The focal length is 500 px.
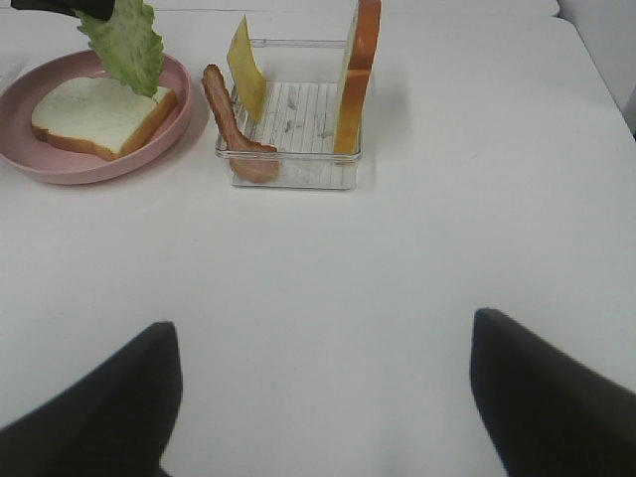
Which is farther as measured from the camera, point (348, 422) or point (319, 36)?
point (319, 36)

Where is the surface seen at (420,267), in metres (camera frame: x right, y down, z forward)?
(0.087, 0.040, 0.417)

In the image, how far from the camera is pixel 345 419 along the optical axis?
33.9 centimetres

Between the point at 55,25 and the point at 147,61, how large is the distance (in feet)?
0.971

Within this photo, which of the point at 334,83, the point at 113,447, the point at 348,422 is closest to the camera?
the point at 113,447

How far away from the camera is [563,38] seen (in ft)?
2.083

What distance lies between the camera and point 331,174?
466mm

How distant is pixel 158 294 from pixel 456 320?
238mm

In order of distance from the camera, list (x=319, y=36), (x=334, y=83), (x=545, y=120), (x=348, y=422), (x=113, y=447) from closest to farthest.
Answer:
(x=113, y=447), (x=348, y=422), (x=545, y=120), (x=334, y=83), (x=319, y=36)

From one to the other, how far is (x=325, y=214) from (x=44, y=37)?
18.97 inches

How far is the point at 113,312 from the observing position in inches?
15.61

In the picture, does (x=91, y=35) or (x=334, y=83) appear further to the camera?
(x=334, y=83)

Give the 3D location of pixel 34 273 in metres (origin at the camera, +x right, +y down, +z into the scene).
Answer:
(-0.238, 0.045, 0.422)

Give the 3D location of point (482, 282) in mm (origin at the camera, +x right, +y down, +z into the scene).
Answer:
(134, 51, 406)

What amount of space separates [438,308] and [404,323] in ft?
0.101

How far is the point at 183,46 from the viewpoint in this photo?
642 mm

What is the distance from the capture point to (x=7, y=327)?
15.35 inches

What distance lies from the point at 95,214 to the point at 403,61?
0.393 meters

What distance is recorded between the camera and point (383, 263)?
42.0 centimetres

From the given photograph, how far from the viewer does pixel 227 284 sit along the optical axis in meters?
0.411

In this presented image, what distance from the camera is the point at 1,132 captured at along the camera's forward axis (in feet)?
1.669

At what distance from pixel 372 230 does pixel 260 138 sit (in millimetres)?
165
